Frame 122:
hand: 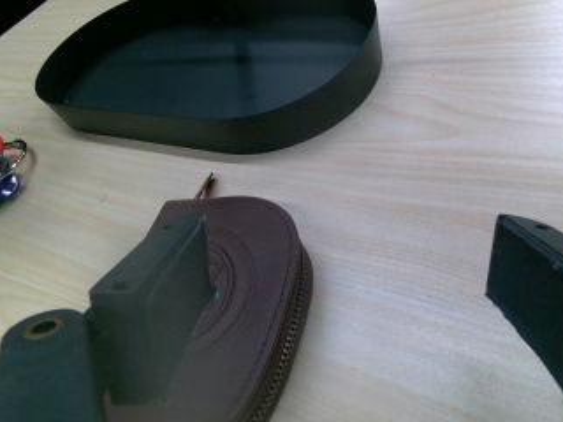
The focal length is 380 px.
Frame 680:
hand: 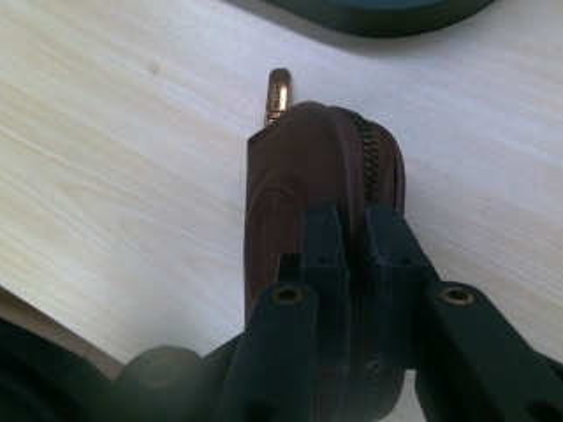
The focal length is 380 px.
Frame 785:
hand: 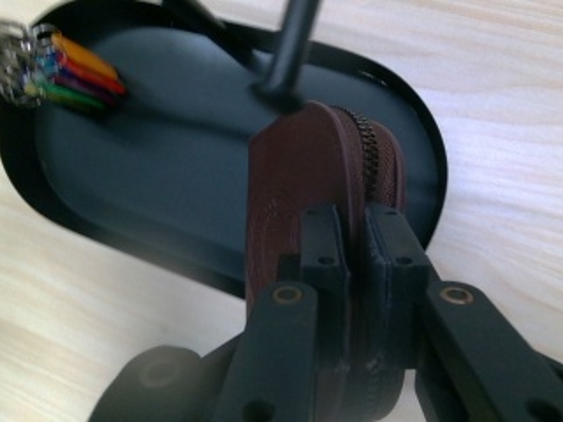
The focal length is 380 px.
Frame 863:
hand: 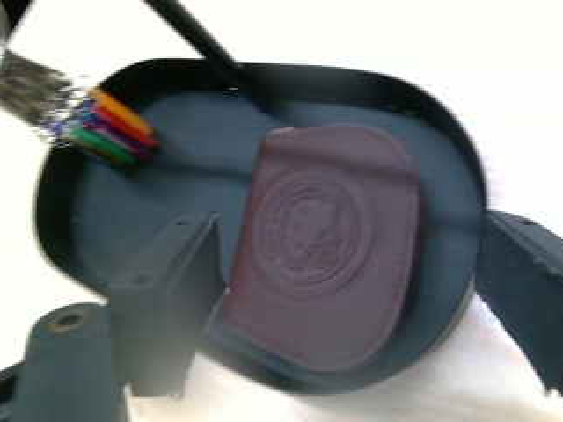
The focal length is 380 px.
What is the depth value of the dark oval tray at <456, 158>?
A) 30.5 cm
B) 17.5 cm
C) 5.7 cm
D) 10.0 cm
B
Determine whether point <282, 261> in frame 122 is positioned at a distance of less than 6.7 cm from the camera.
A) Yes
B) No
B
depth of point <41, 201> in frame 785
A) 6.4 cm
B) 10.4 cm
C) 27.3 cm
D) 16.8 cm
C
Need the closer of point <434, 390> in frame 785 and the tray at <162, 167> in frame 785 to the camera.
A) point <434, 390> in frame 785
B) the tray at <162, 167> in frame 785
A
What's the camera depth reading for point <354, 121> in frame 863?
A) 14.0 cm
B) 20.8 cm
B
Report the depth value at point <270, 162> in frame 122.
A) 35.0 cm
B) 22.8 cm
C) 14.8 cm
B
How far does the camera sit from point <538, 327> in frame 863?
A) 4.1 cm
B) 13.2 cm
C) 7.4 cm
C
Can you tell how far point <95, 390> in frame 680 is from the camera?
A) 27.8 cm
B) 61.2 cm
A
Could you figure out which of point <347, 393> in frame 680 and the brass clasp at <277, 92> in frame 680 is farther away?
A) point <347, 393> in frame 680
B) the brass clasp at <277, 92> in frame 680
B
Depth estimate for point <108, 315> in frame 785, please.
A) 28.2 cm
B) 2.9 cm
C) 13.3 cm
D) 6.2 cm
A
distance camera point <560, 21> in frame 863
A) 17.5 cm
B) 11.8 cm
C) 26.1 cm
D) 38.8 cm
A
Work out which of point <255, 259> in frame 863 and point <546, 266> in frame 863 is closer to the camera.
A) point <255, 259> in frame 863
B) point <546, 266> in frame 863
B
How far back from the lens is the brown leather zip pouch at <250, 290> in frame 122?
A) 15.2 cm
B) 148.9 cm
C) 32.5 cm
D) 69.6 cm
A
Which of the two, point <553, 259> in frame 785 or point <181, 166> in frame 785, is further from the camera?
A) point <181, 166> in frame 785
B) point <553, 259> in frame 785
A
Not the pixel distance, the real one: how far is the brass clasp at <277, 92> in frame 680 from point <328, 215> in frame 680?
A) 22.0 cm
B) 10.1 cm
B
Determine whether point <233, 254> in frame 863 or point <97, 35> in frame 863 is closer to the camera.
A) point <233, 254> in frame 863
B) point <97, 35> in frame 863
A
